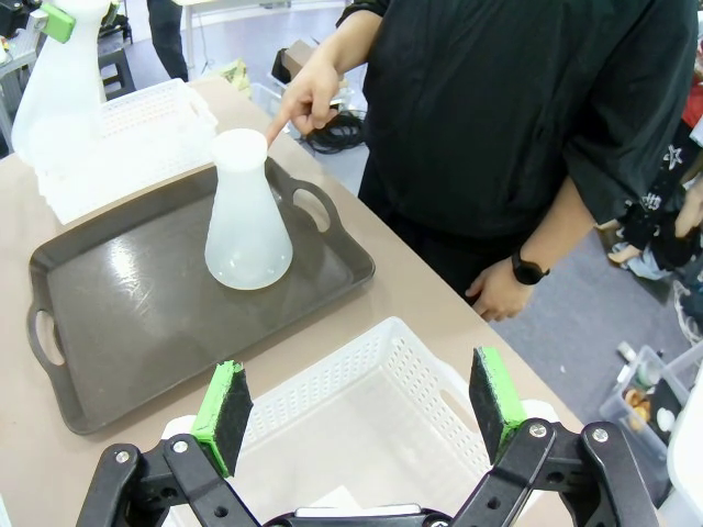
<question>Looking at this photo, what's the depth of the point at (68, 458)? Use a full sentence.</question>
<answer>The camera sees the point at (68, 458) at a depth of 30.3 centimeters.</answer>
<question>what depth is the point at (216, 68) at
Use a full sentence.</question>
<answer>The depth of the point at (216, 68) is 270.7 centimeters.</answer>
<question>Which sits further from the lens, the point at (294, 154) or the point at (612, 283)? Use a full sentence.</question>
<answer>Of the pair the point at (612, 283) and the point at (294, 154), the one farther out is the point at (612, 283).</answer>
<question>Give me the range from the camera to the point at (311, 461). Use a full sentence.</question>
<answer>Judging by eye, the point at (311, 461) is 34.7 centimeters from the camera.</answer>
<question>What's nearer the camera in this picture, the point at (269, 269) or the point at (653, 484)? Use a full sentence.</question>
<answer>Of the two, the point at (269, 269) and the point at (653, 484), the one nearest the camera is the point at (269, 269).</answer>
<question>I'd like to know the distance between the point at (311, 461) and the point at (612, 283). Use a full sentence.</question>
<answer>In the real scene, the point at (311, 461) and the point at (612, 283) are separated by 182.1 centimeters, point to point.</answer>
